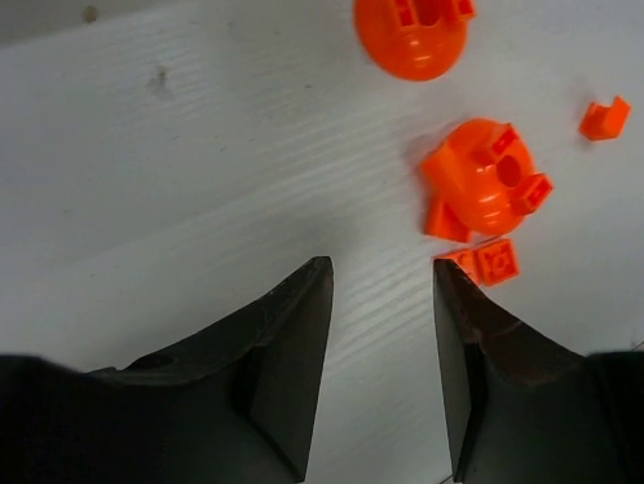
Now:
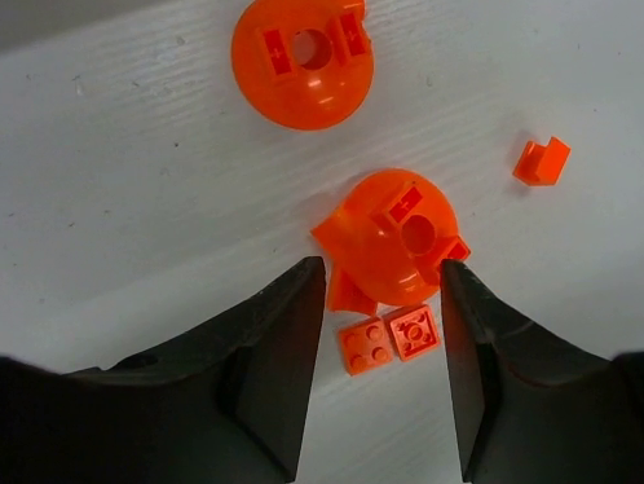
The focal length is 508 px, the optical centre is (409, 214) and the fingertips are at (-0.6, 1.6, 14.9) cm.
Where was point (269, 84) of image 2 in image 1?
[390, 36]
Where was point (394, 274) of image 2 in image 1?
[487, 206]
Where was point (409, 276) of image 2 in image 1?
[497, 210]
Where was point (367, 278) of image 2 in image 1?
[464, 209]
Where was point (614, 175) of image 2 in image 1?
out of view
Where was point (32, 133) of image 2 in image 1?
[194, 70]
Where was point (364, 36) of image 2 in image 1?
out of view
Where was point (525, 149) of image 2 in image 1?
[588, 109]
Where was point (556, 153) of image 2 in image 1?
[619, 110]
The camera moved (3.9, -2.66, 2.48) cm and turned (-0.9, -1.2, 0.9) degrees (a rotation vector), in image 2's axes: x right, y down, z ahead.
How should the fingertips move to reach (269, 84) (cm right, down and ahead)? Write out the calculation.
Same point in image 1: (390, 36)
Lens distortion: small
Without the rotation = (390, 36) rotated by (0.9, 1.2, -0.9) degrees = (398, 27)
Disparity in x = 398 − 269 = 129 px
Pixels from centre = 398 − 409 = -11 px
Depth = (focal length × move right − pixels from centre × move ahead) / disparity = (508 × 3.9 − (-11) × 2.48) / 129 = (1981.2 − (-27.28)) / 129 = 2008.48 / 129 = 15.6 cm
Right of the camera = (x − centre x) × depth / focal length = (269 − 409) × 15.6 / 508 = -4.3 cm
Down from the camera = (y − centre y) × depth / focal length = (84 − 214) × 15.6 / 508 = -4.0 cm
Offset = (right, down, depth) − fingertips = (-4.3, -4.0, 15.6) − (-0.6, 1.6, 14.9) = (-3.7, -5.6, 0.7) cm
Would the fingertips close on that exact spot? no
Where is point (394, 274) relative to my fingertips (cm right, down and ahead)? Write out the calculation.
Same point in image 1: (487, 206)
Lens distortion: small
Without the rotation = (487, 206) rotated by (0.9, 1.2, -0.9) degrees = (498, 197)
Disparity in x = 498 − 394 = 104 px
Pixels from centre = 498 − 409 = 89 px
Depth = (focal length × move right − pixels from centre × move ahead) / disparity = (508 × 3.9 − 89 × 2.48) / 104 = (1981.2 − 220.72) / 104 = 1760.48 / 104 = 16.9 cm
Right of the camera = (x − centre x) × depth / focal length = (394 − 409) × 16.9 / 508 = -0.5 cm
Down from the camera = (y − centre y) × depth / focal length = (274 − 214) × 16.9 / 508 = 2.0 cm
Offset = (right, down, depth) − fingertips = (-0.5, 2.0, 16.9) − (-0.6, 1.6, 14.9) = (0.1, 0.4, 2.0) cm
Would the fingertips close on that exact spot? maybe
